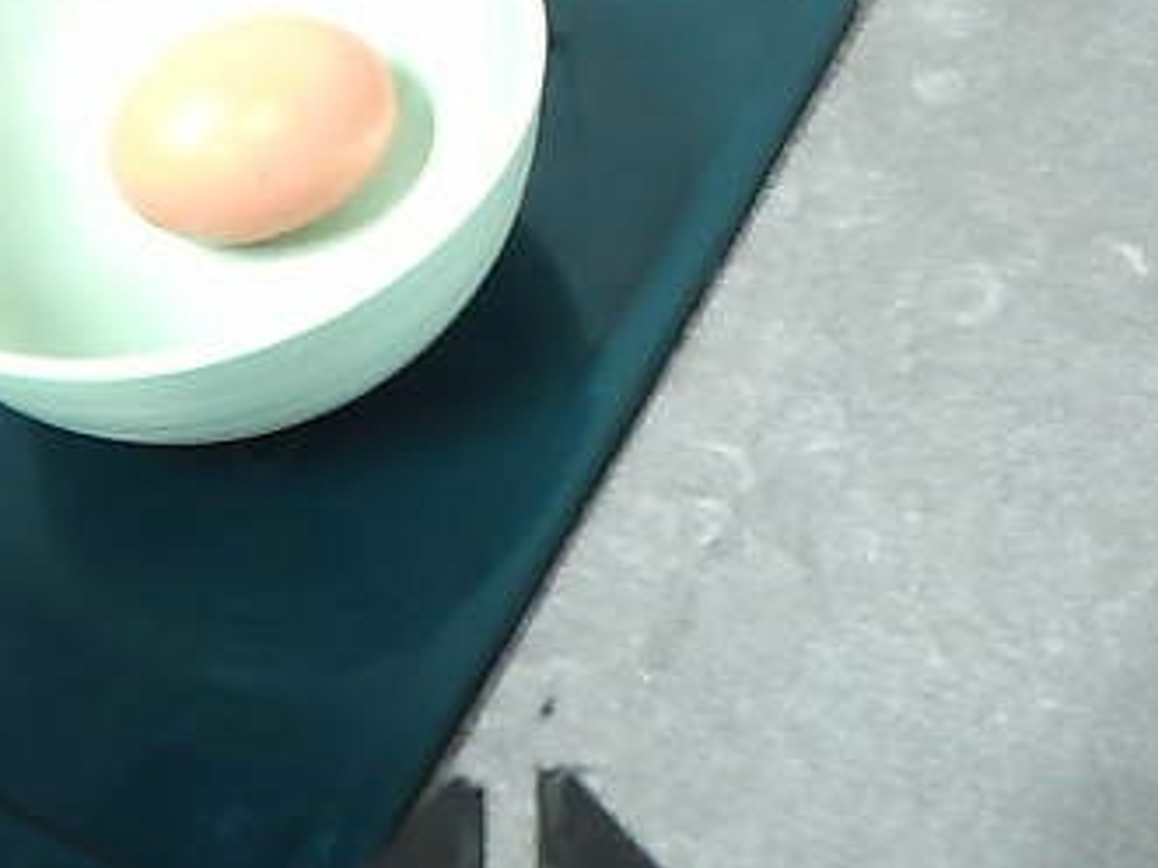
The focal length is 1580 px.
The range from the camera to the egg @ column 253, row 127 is 303 mm.
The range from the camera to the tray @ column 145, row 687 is 284 mm.
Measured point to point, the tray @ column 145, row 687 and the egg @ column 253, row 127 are 107 mm apart.
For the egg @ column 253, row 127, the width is 59 mm.
